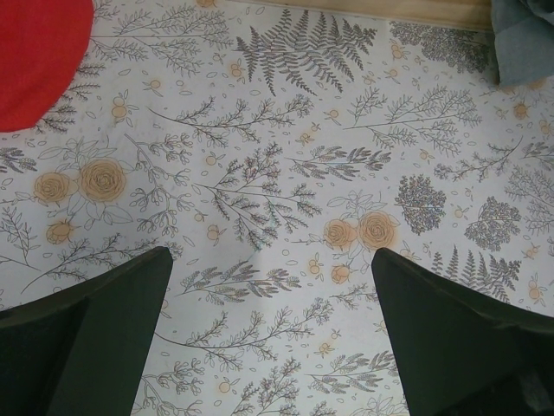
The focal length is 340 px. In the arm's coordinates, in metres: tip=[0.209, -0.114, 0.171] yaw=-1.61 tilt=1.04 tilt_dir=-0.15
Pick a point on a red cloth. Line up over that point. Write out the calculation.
Red cloth: pixel (45, 34)
Spot straight below the gripper: (240, 260)
Gap right in the picture: about -0.168 m
Gap up in the picture: about 0.185 m
Picture right, in the arm's axes = (cos(yaw), sin(yaw)) = (cos(-1.61), sin(-1.61)) = (-0.039, -0.999)
Picture up, in the arm's axes = (-sin(yaw), cos(yaw)) = (0.999, -0.039)
Move = gap right * picture right + gap up * picture up = -0.168 * (-0.039, -0.999) + 0.185 * (0.999, -0.039) = (0.191, 0.161) m
Target = tip + move = (0.209, -0.114) + (0.191, 0.161) = (0.400, 0.047) m
Length of the move = sqrt(0.191^2 + 0.161^2) = 0.250 m
Already lined up (within 0.02 m)? 0.250 >= 0.02, so no
